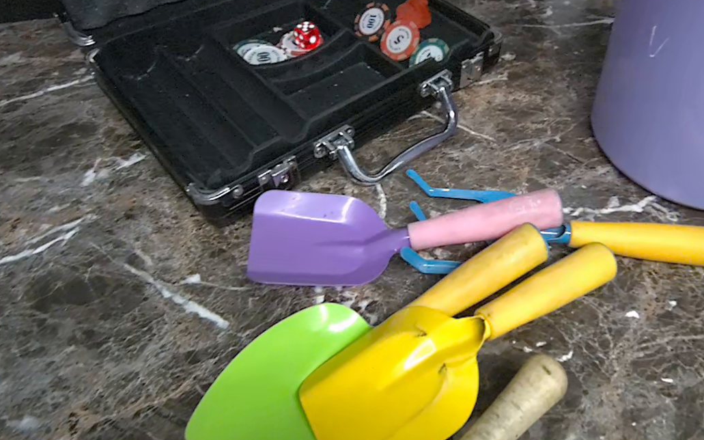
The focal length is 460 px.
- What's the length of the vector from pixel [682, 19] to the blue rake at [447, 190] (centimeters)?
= 17.8
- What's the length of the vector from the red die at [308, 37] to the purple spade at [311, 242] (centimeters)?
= 21.2
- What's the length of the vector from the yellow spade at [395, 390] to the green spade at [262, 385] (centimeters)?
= 6.9
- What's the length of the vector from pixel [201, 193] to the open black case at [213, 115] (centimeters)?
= 10.0
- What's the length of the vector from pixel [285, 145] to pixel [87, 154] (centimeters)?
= 16.5
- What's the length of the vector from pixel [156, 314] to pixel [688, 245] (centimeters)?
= 33.3
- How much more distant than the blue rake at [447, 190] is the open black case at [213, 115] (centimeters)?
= 5.2
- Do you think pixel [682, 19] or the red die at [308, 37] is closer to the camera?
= pixel [682, 19]
